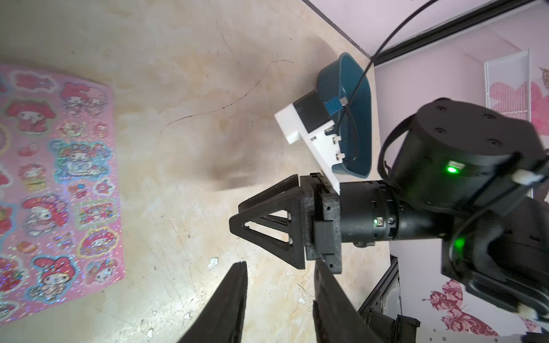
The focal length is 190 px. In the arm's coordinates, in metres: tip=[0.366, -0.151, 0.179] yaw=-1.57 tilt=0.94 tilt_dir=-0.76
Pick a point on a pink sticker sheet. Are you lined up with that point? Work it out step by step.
Pink sticker sheet: pixel (61, 259)
Going straight down, the gripper lands at: (175, 231)
Gap right in the image: about -0.083 m
Gap up in the image: about -0.010 m
Image right, in the arm's axes = (cos(yaw), sin(yaw)) = (cos(-1.57), sin(-1.57)) = (0.001, -1.000)
Image up, in the arm's axes = (-sin(yaw), cos(yaw)) = (1.000, 0.001)
Move = gap right * image right + gap up * image up = -0.083 * (0.001, -1.000) + (-0.010) * (1.000, 0.001) = (-0.010, 0.083) m
Target = tip + move = (0.366, -0.151) + (-0.010, 0.083) = (0.356, -0.068) m
Length of the move = sqrt((-0.010)^2 + 0.083^2) = 0.084 m
Lined up (within 0.02 m)? 0.084 >= 0.02, so no
